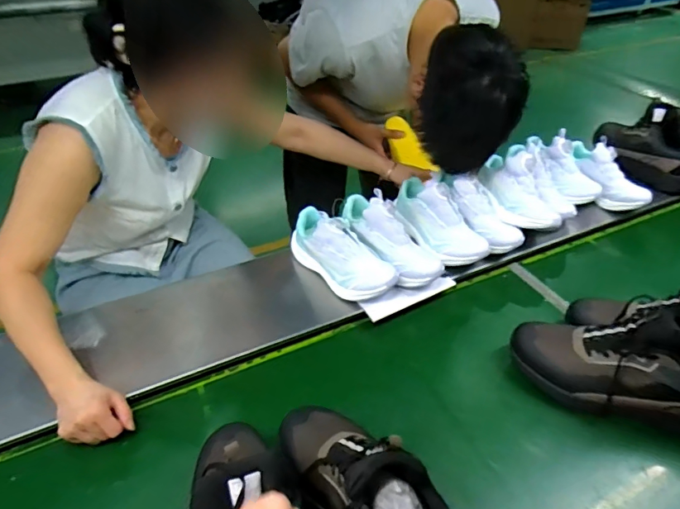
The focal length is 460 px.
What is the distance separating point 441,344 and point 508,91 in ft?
1.53

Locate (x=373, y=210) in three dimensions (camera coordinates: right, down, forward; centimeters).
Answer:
(6.3, -8.3, 86.8)

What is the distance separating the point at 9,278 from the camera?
69.2 cm

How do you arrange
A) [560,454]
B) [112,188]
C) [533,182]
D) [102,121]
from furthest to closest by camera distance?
[533,182] > [112,188] > [102,121] > [560,454]

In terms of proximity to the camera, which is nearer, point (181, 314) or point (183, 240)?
point (181, 314)

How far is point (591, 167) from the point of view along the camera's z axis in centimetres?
105.2

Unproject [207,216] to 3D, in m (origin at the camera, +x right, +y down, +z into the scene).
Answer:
(-0.327, -0.095, 1.136)

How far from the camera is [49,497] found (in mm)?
613

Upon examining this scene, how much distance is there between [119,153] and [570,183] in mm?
936

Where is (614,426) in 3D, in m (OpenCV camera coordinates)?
(0.405, 0.255, 0.683)

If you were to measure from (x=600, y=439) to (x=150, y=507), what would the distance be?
0.63 m

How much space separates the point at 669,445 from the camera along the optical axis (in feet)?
2.16

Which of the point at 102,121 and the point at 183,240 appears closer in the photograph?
the point at 102,121

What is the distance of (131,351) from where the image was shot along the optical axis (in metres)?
0.83

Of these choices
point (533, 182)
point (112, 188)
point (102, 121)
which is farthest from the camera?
point (533, 182)

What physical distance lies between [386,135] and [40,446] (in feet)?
3.09

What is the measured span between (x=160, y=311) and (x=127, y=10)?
20.20 inches

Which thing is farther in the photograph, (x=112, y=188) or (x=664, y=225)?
(x=664, y=225)

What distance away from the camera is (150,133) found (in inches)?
31.56

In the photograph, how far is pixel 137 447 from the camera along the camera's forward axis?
2.206ft

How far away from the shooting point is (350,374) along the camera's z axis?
77.0 cm

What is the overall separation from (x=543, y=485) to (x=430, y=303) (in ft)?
1.16

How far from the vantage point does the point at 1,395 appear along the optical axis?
0.67 metres
